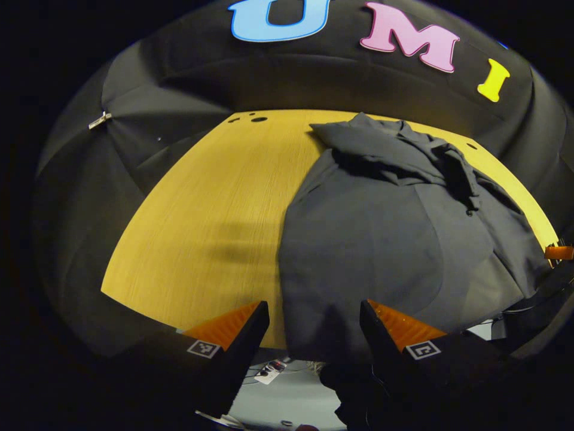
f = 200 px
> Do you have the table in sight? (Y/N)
Y
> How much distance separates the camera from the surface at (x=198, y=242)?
23 centimeters
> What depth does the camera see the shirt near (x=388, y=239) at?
21 centimeters
